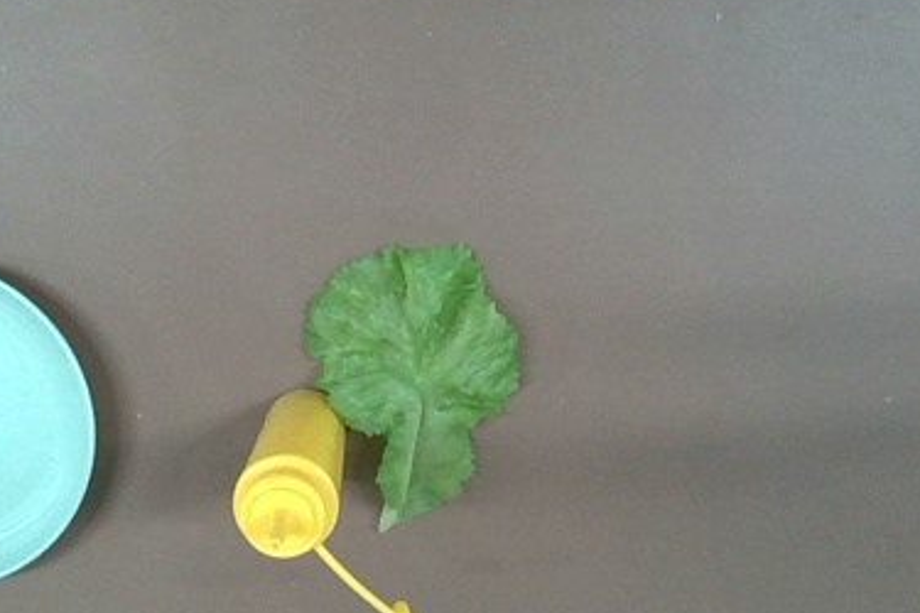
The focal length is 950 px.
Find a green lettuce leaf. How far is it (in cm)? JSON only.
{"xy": [415, 351], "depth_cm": 53.9}
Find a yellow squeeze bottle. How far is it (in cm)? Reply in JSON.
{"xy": [290, 486], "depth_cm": 41.4}
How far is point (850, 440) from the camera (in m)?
0.559
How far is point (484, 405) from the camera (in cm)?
54.5
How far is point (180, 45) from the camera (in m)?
0.525
